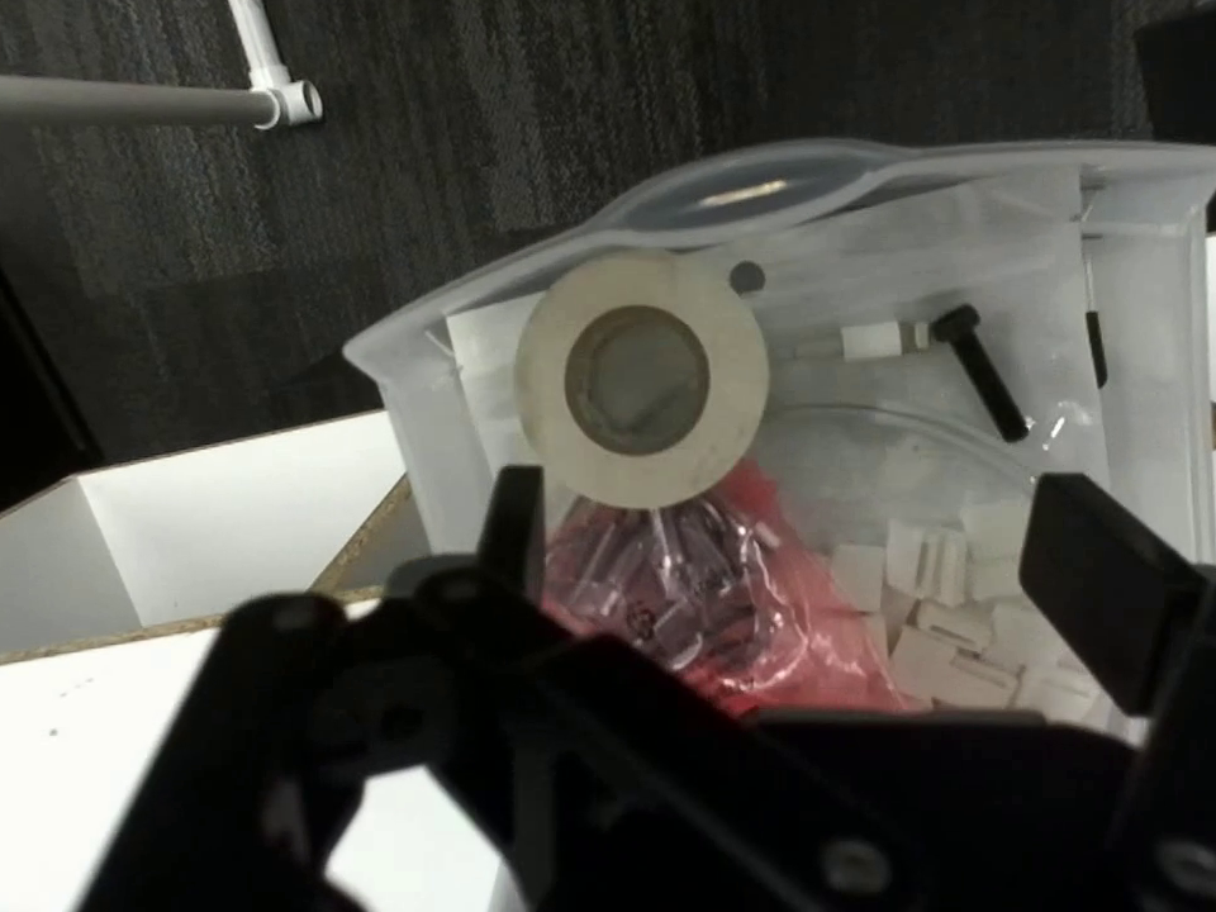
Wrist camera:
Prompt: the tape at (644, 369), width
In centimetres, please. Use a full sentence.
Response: The tape at (644, 369) is approximately 5.3 cm in width.

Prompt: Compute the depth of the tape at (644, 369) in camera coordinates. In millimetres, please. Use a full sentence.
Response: The range from the camera to the tape at (644, 369) is 202 mm.

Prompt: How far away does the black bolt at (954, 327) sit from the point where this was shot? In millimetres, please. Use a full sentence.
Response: Along the camera's viewing axis, the black bolt at (954, 327) is 202 mm out.

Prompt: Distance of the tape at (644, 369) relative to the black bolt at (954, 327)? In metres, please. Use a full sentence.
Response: The black bolt at (954, 327) and the tape at (644, 369) are 0.068 m apart.

